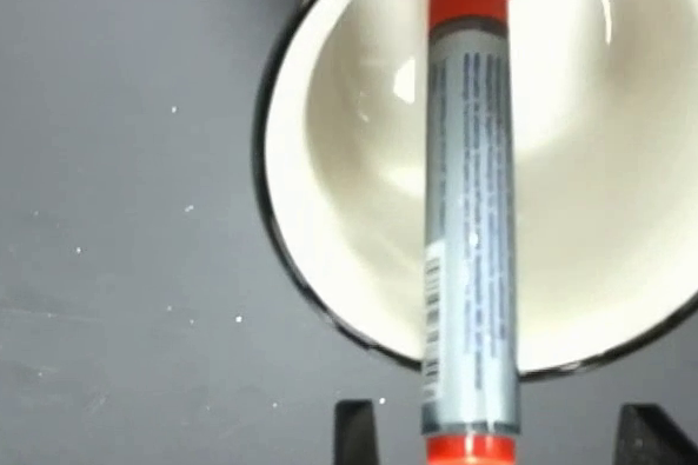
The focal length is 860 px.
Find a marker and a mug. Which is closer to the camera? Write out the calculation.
Marker: at (469, 417), depth ~ 16.5 cm
Mug: at (605, 190), depth ~ 18.7 cm
Depths: 16.5 < 18.7
Answer: marker
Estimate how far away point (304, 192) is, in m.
0.164
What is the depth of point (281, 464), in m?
0.316
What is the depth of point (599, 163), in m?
0.189
